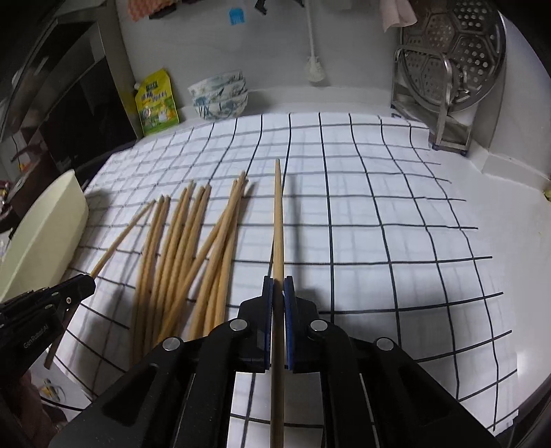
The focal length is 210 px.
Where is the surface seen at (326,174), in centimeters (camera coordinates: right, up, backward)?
(5.6, 6.8, -22.7)

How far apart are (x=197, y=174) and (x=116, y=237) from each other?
0.138 metres

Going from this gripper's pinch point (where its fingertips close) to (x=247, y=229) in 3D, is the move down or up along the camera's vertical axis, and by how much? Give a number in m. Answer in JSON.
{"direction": "up", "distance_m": 0.042}

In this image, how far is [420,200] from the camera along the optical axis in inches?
7.20

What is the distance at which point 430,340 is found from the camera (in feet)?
0.340

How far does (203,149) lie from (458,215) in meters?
0.367

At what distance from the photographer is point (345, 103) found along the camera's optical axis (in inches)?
15.88

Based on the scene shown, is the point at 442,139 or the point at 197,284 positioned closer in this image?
the point at 197,284

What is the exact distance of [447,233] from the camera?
6.03 inches

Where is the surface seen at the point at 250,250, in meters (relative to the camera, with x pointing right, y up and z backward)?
(-0.022, -0.012, -0.175)

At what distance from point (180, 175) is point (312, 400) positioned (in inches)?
11.72

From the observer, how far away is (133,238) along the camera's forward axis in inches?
8.06

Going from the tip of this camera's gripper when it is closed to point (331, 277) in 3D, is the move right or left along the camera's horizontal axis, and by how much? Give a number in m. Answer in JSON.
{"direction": "right", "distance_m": 0.039}

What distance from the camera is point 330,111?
38.1 centimetres

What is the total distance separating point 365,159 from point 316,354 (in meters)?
0.242

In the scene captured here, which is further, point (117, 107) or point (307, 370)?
point (117, 107)

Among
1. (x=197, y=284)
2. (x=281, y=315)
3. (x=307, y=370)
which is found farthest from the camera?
(x=197, y=284)

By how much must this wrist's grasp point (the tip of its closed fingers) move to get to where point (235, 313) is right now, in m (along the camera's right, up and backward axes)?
(-0.031, -0.019, -0.012)

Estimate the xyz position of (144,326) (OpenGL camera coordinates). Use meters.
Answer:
(-0.107, -0.073, -0.135)

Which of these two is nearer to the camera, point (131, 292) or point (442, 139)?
point (131, 292)

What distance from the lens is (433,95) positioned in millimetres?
220

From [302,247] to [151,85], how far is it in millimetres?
586

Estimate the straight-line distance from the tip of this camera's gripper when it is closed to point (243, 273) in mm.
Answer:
42

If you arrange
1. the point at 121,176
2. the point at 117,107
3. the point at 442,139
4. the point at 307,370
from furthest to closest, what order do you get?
1. the point at 117,107
2. the point at 121,176
3. the point at 442,139
4. the point at 307,370

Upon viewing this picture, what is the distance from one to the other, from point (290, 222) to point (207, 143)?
9.19 inches

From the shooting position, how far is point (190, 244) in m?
0.182

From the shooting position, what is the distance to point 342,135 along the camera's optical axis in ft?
0.914
